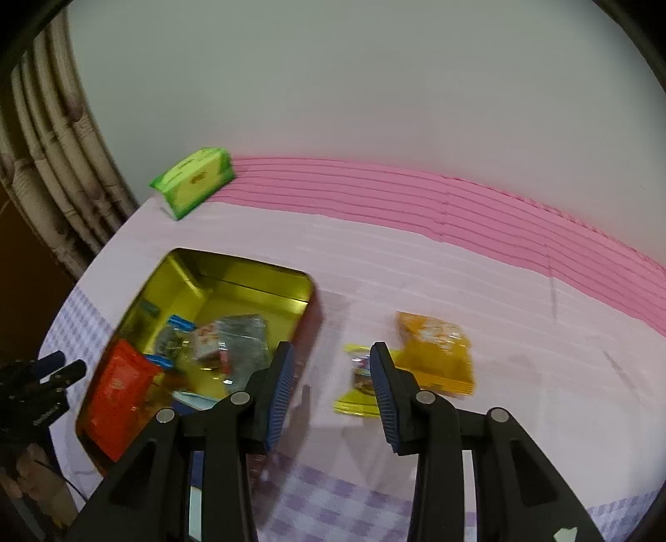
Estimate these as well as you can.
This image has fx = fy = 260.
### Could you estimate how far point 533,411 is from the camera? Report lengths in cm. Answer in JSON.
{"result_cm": 14}

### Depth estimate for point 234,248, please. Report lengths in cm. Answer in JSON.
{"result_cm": 29}

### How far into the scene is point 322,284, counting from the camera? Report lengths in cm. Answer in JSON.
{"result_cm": 24}

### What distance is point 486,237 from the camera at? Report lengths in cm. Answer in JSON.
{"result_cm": 26}

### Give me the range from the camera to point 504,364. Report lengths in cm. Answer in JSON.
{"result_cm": 17}

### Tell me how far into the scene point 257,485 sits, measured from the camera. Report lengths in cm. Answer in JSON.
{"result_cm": 14}

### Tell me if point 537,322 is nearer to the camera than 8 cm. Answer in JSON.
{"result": false}

